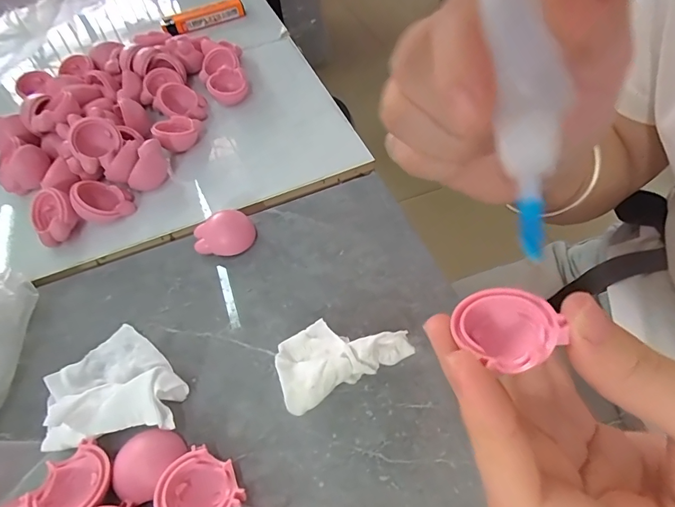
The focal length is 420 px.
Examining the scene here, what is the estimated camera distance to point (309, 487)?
0.170 m

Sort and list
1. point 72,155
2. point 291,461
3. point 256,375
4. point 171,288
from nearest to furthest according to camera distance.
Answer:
point 291,461, point 256,375, point 171,288, point 72,155

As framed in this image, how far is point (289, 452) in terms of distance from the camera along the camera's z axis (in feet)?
0.584

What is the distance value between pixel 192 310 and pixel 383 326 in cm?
10.1

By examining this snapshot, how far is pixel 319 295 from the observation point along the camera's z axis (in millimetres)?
222

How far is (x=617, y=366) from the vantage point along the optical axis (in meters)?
0.117

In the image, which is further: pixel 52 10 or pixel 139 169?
pixel 52 10

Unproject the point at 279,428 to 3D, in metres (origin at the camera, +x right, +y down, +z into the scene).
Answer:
(-0.025, 0.077, 0.184)

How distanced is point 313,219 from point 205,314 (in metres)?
0.082

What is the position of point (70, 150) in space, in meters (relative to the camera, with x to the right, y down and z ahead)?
(-0.165, -0.063, 0.259)

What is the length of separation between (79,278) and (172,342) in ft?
0.259

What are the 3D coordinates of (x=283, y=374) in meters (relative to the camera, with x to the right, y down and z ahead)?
(-0.024, 0.054, 0.186)

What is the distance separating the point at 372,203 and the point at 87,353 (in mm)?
174

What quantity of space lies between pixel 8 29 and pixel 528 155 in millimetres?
765

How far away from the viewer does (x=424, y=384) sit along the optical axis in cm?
19.0

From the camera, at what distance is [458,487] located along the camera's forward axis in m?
0.165

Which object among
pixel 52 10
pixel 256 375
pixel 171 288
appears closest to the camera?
pixel 256 375

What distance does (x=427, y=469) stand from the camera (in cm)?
17.0

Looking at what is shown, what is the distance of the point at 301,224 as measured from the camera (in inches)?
9.86

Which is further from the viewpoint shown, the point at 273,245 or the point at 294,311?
the point at 273,245

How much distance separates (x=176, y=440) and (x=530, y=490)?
5.49 inches

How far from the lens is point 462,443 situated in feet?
0.571

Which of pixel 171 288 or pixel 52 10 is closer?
pixel 171 288
